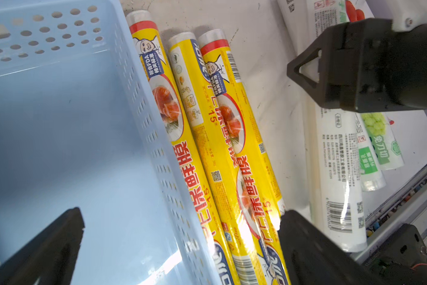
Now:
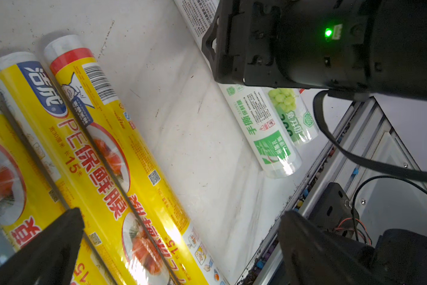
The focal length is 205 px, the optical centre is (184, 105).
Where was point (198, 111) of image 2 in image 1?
[290, 114]
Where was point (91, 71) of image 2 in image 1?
[229, 56]
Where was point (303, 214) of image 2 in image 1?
[372, 244]
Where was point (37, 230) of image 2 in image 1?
[187, 151]
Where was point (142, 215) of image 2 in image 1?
[247, 174]
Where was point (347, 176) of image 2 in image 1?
[424, 226]
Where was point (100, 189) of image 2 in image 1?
[226, 141]
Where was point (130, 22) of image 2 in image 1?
[249, 32]
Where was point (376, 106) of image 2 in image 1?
out of view
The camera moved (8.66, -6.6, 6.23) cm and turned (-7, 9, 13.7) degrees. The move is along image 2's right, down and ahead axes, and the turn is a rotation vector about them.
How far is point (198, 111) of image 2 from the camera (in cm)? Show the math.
In image 1: (290, 114)
Lens distortion: small
With the camera's turn undone = (290, 114) rotated by (7, -9, -13.7) degrees = (249, 69)
Parallax in x = 249 - 198 = 51 px
Pixels from centre = 249 - 184 = 65 px
Depth = (focal length × move right - pixels from centre × move ahead) / parallax = (205 × 8.66 - 65 × 6.23) / 51 = (1775.3 - 404.95) / 51 = 1370.35 / 51 = 26.9 cm
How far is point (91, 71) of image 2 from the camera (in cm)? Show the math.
In image 1: (229, 56)
Lens distortion: small
With the camera's turn undone = (229, 56) rotated by (7, -9, -13.7) degrees = (181, 24)
Parallax in x = 181 - 91 = 90 px
Pixels from centre = 181 - 184 = -3 px
Depth = (focal length × move right - pixels from centre × move ahead) / parallax = (205 × 8.66 - (-3) × 6.23) / 90 = (1775.3 - (-18.69)) / 90 = 1793.99 / 90 = 19.9 cm
